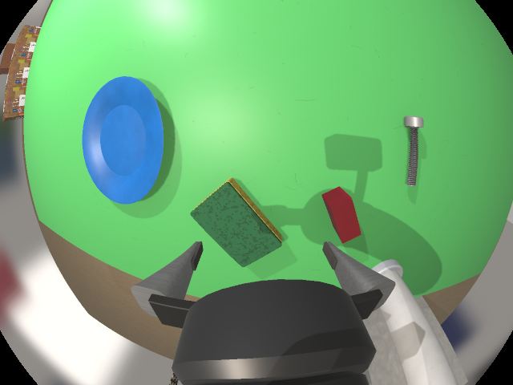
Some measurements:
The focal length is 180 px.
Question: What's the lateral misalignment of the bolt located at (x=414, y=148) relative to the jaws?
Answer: right 0.216 m

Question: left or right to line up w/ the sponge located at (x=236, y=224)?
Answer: left

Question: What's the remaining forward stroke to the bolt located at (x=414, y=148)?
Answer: approx. 0.071 m

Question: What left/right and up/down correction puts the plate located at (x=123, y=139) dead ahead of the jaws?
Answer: left 0.217 m; up 0.092 m

